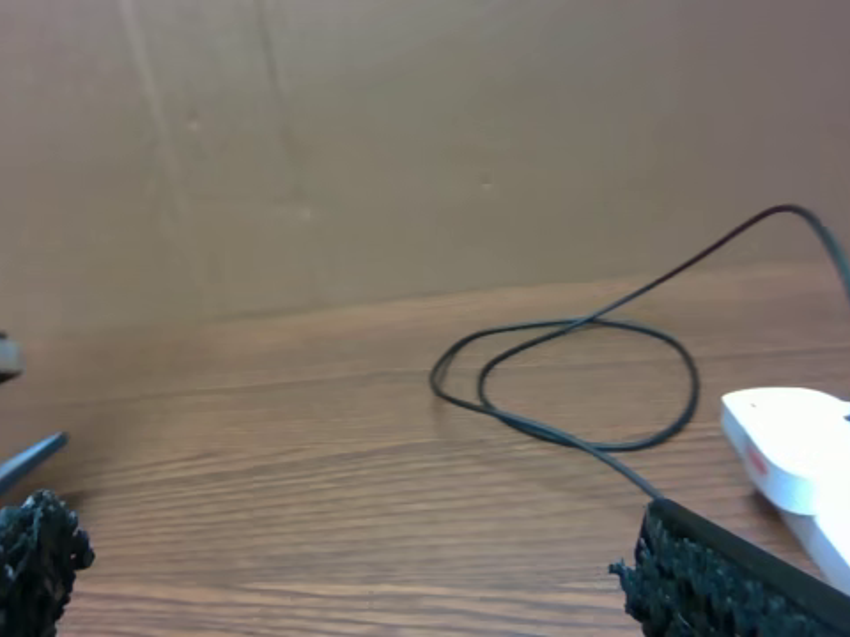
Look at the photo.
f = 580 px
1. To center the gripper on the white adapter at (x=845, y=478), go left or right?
I'd say right.
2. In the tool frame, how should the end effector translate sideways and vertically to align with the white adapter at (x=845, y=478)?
It's 21.3 centimeters to the right and 9.9 centimeters down.
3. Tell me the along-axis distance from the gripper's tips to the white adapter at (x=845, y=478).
Close to 12.9 centimeters.
